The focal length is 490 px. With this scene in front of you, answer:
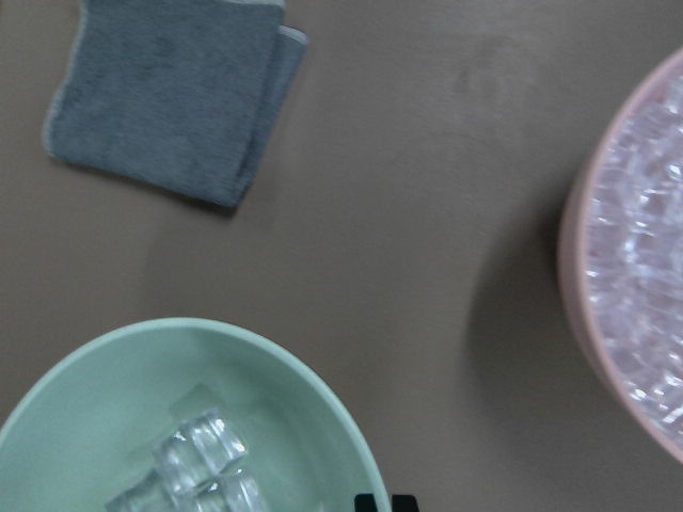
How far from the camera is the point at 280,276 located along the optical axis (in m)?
0.29

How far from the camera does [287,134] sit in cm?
29.6

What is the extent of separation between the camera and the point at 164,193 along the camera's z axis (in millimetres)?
298

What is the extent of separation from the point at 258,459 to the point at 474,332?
142mm

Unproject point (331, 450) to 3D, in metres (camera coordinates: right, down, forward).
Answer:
(-0.005, 0.081, 0.204)

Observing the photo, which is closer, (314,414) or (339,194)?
(314,414)

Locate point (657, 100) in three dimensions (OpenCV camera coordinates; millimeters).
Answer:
(142, -69, 222)

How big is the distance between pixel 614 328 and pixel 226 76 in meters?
0.25

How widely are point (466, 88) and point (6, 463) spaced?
0.28 meters

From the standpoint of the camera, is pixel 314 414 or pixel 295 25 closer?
pixel 314 414

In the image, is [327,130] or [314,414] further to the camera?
[327,130]

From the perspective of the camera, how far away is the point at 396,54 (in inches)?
11.67

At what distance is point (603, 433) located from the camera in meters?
0.28

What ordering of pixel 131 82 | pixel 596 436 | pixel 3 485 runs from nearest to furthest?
pixel 3 485 → pixel 596 436 → pixel 131 82

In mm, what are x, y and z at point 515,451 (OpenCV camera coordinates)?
(97, 111, 277)

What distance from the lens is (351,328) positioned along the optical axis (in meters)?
0.29

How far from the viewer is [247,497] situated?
0.641 ft

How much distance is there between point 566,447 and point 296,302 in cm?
17.3

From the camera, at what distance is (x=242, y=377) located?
19.9 cm

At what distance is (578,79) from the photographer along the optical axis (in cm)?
29.0

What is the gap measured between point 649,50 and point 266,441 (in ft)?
0.99

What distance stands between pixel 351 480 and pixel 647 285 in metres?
0.16

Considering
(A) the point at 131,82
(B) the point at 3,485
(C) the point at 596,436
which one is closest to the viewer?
(B) the point at 3,485
